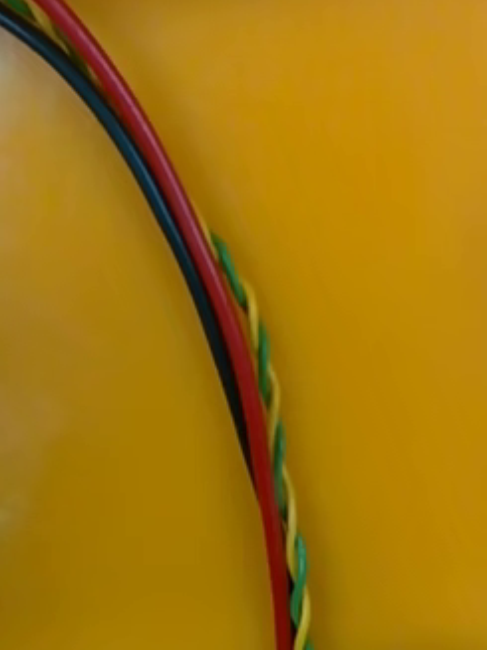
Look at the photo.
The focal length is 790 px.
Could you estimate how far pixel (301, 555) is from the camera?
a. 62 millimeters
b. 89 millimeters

b

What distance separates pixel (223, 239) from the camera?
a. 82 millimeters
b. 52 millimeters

a

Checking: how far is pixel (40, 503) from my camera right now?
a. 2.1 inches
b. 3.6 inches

b

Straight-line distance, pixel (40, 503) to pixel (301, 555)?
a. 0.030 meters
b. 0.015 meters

a

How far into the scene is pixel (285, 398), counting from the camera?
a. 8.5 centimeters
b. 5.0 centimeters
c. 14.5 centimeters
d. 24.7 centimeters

a

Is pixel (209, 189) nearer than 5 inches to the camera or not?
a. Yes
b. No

a

